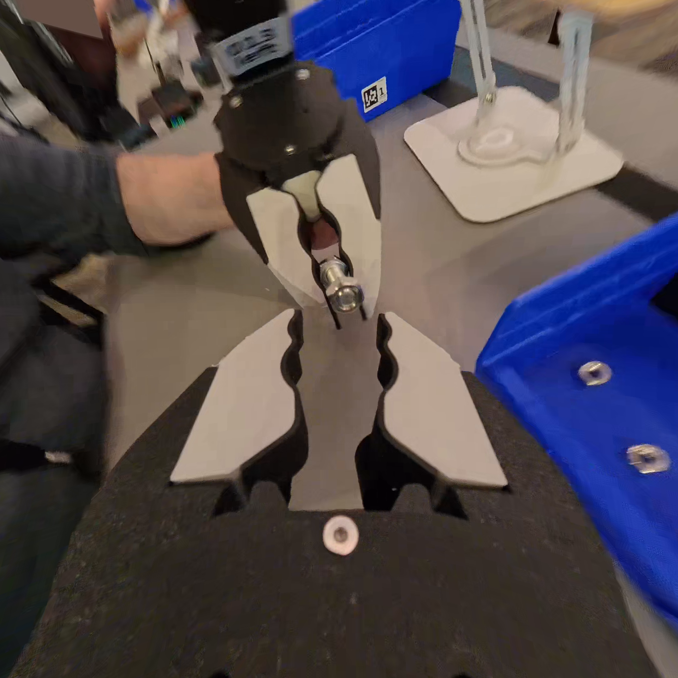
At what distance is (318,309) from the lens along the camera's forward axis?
1.006ft

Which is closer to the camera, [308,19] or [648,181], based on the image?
[648,181]

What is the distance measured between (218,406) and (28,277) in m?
0.511

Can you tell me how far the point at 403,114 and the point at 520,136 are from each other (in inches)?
7.35

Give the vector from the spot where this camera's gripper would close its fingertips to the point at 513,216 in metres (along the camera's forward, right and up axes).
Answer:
(0.156, 0.182, 0.117)

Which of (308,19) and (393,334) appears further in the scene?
(308,19)

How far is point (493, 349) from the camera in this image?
0.177 meters

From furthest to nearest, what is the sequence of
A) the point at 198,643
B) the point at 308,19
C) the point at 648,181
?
the point at 308,19
the point at 648,181
the point at 198,643

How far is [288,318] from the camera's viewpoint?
0.116m

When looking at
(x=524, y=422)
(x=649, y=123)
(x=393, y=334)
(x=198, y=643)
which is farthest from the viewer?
(x=649, y=123)

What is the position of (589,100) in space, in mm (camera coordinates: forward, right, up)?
(350, 308, 293)

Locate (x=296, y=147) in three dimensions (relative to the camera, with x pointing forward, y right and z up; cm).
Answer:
(16.0, -2.4, 10.8)

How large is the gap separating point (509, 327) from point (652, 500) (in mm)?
139

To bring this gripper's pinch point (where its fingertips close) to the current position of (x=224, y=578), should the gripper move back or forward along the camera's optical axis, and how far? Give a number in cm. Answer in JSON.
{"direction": "back", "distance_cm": 9.9}

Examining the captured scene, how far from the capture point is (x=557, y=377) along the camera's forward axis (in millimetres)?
216

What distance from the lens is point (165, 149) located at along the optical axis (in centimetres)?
59.4

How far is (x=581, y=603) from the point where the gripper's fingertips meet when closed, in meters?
0.117

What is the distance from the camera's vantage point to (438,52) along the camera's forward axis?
41.5 centimetres

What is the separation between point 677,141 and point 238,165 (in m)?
0.435

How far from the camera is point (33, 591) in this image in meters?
0.204

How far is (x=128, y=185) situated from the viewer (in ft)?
1.019

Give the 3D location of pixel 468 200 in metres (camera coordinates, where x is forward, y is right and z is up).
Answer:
(0.320, 0.146, 0.155)

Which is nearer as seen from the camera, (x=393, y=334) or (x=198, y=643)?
(x=198, y=643)

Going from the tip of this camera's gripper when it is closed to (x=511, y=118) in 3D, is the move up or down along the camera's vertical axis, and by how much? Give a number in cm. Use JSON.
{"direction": "up", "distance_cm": 26.9}

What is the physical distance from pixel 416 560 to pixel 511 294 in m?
0.269

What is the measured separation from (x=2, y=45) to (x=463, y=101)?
6.820 feet

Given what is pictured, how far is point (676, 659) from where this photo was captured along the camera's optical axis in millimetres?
145
